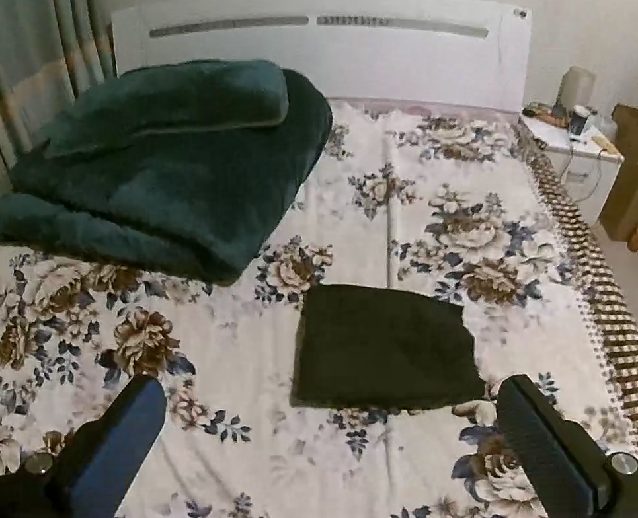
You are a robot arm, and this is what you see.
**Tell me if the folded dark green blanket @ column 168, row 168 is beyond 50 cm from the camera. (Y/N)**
Y.

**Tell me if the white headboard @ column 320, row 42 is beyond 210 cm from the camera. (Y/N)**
N.

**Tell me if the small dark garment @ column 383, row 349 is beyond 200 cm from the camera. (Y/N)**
N.

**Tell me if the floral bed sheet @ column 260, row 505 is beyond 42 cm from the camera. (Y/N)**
Y.

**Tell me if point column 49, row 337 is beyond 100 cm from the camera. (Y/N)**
N.

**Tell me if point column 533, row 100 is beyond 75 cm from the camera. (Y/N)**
Y.

